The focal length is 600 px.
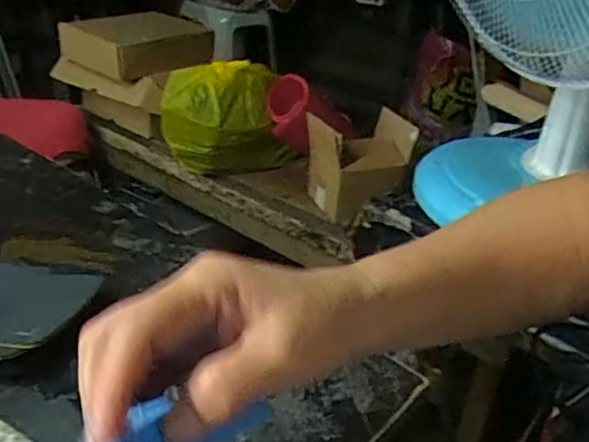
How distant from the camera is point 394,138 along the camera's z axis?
104.1 cm

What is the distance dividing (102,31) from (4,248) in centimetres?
87.5

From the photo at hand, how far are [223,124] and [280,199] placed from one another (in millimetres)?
176

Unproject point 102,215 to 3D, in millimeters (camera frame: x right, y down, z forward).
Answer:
(-178, -5, 555)

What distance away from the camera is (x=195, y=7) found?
1989mm

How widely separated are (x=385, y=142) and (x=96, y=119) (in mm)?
742

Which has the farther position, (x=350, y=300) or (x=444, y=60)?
(x=444, y=60)

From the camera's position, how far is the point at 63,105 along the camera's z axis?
138.0cm

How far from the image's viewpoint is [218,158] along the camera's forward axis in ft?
3.769

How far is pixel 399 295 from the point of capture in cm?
27.9

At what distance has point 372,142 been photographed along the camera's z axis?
1089 mm

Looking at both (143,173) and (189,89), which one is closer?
(189,89)

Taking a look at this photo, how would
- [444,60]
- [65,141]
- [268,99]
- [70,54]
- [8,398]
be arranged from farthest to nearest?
[444,60] → [65,141] → [70,54] → [268,99] → [8,398]

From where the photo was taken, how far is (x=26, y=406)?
1.207 feet

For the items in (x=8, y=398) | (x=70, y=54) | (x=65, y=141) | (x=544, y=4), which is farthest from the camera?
(x=65, y=141)

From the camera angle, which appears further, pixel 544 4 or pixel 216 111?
pixel 216 111

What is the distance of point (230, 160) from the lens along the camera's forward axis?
1156 mm

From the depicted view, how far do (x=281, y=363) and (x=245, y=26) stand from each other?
6.524 feet

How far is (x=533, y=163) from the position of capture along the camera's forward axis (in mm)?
772

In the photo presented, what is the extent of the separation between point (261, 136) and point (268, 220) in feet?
0.537

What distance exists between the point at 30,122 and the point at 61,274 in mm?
1016

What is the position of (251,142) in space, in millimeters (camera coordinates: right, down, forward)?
(-82, -150, 1146)

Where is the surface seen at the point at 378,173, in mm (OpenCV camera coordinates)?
(143, -82, 1025)
